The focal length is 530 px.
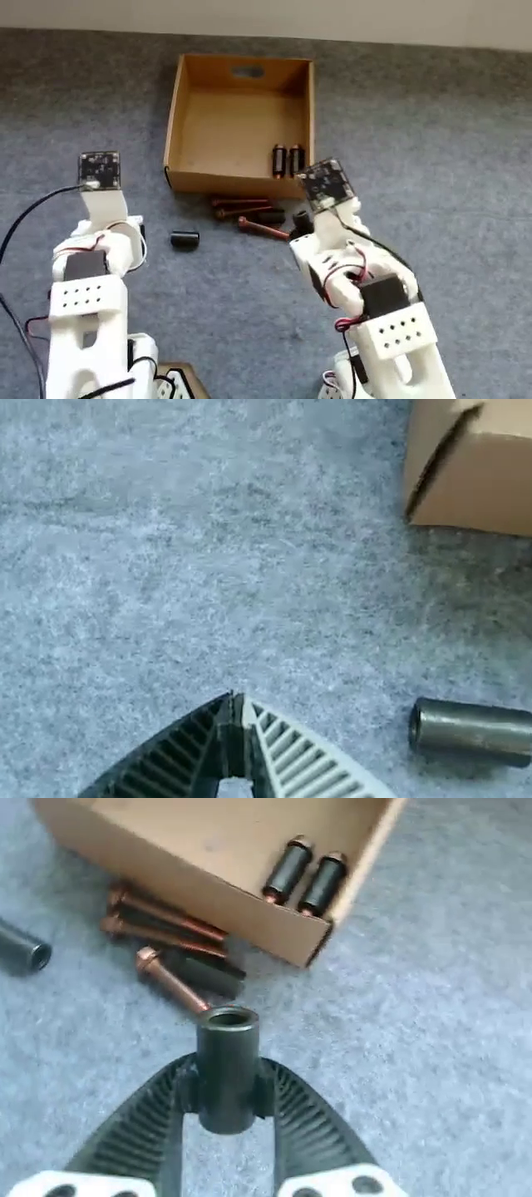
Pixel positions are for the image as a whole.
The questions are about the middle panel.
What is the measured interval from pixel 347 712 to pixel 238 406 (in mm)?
117

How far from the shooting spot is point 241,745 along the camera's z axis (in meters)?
0.119

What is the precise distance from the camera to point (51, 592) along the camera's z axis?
0.616ft

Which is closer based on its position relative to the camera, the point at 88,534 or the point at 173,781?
the point at 173,781

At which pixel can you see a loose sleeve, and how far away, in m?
(473, 731), 0.154 m

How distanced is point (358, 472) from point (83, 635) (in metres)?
0.111

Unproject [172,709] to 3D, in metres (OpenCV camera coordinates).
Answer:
(-0.031, 0.037, 0.175)

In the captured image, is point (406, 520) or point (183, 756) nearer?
point (183, 756)

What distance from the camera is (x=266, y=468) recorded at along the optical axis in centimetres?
19.2

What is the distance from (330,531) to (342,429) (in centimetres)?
3.8

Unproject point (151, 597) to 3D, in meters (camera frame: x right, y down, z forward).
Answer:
(-0.040, 0.000, 0.184)

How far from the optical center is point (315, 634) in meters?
0.177

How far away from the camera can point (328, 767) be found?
3.86 inches

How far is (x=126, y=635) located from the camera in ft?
0.596

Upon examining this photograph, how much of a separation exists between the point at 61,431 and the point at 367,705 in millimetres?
149

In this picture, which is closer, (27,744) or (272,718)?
(272,718)

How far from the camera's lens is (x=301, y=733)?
10.9 cm

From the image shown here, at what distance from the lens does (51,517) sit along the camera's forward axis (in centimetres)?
19.5
